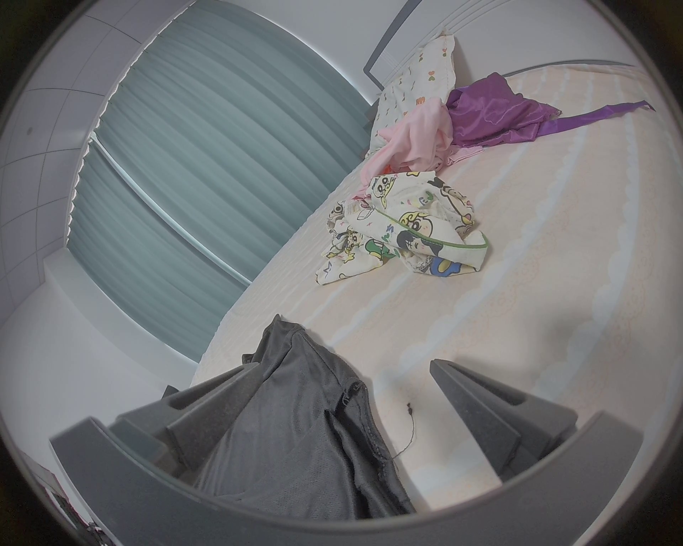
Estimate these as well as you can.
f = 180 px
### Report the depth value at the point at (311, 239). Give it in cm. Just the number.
64.2

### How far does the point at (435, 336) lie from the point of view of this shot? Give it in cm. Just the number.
12.4

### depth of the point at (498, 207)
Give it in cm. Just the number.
14.3

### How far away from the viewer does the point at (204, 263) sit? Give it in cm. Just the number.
142.6

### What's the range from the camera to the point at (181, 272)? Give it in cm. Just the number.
140.0

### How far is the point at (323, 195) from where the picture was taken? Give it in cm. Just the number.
141.1

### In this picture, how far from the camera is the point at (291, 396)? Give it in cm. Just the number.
18.0

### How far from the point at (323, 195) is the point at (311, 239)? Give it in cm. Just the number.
91.7

